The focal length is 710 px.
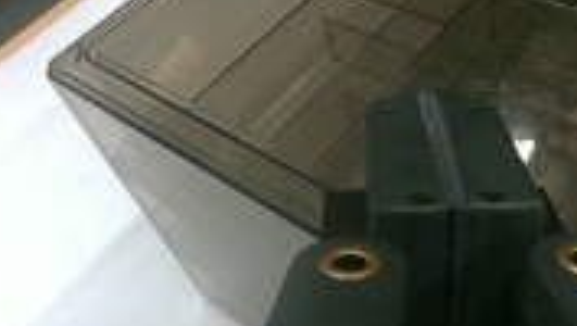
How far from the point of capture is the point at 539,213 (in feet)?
0.262

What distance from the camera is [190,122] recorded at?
0.461 ft

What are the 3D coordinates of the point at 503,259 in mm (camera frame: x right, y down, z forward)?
(26, 12, 82)

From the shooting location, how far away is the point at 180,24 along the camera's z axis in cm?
18.3

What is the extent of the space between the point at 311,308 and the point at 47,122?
0.276m

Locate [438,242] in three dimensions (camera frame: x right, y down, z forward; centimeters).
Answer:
(1.8, 0.9, 8.2)

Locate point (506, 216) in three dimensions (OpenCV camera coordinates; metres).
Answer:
(0.026, 0.006, 0.080)

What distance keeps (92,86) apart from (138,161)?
0.062 ft

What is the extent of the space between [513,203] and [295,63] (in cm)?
13.6

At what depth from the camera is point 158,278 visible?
0.249 meters

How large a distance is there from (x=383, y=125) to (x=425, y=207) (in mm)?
26

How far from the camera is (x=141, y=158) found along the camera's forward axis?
0.160m

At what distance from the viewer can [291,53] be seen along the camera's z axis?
0.208 m

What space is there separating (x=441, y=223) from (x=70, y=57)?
0.365ft

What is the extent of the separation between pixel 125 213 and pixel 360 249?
0.208 m

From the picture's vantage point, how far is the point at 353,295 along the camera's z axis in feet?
0.229

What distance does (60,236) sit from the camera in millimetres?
274

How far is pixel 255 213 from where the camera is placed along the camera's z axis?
12.9 centimetres
